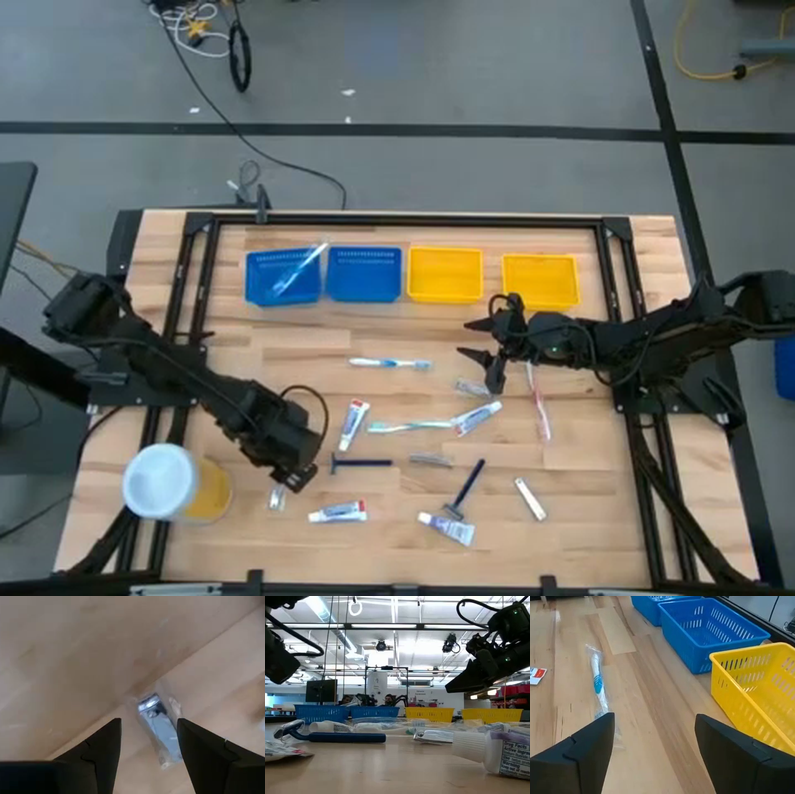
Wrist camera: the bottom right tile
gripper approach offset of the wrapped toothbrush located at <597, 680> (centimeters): 15.0
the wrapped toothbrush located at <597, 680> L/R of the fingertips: left
